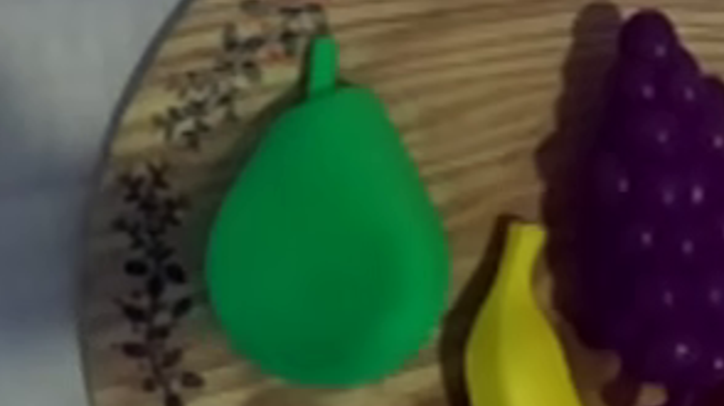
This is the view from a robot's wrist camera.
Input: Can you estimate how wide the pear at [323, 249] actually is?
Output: 6.9cm
